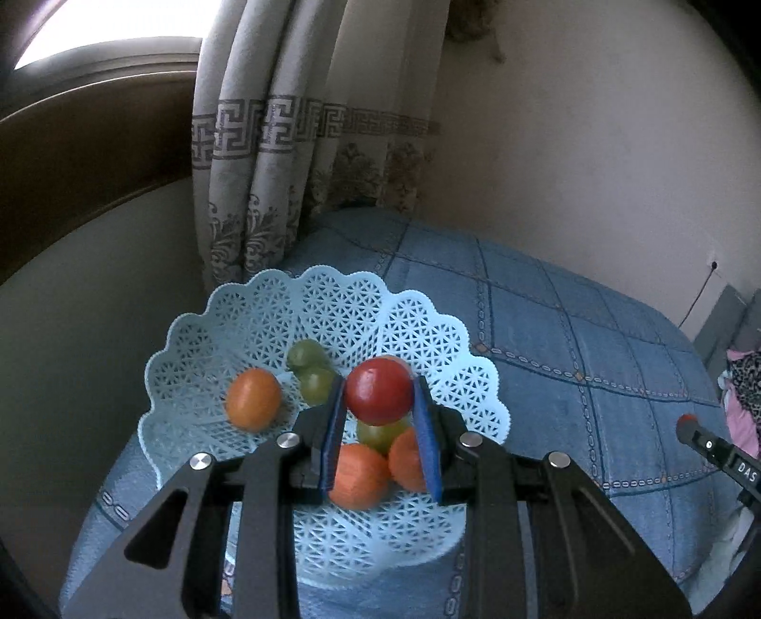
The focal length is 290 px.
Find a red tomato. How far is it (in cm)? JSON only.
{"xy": [379, 392], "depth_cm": 10.5}
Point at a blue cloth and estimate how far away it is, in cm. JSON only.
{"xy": [598, 377], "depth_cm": 26.7}
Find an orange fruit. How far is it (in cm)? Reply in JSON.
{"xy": [252, 403], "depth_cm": 15.9}
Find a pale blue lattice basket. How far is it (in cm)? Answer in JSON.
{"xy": [249, 325], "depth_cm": 21.0}
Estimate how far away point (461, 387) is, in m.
0.192
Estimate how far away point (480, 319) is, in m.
0.304
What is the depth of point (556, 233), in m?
1.001
